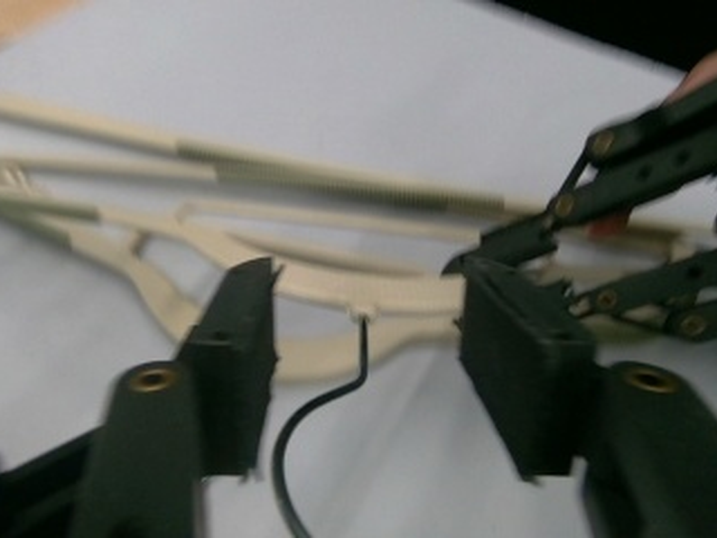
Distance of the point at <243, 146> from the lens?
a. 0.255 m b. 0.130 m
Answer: a.
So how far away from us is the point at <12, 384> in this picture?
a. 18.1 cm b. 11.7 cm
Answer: a.
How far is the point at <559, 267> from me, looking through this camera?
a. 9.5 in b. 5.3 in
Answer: a.
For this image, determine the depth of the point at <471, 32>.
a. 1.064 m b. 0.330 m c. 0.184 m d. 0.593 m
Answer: b.
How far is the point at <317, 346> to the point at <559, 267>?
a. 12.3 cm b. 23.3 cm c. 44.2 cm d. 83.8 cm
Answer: a.
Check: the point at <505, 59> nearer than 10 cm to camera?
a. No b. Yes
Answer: a.
